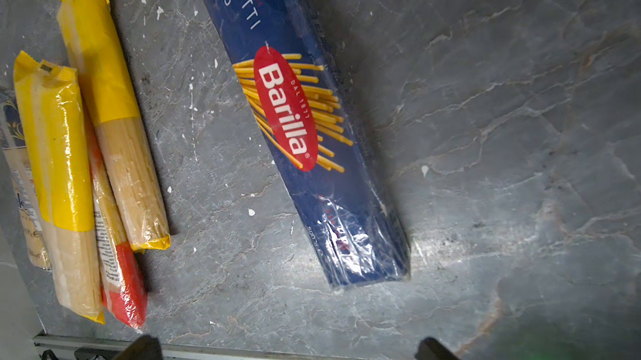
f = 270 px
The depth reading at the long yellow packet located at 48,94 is 24.8 cm.
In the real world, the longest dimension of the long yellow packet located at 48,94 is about 28.8 cm.
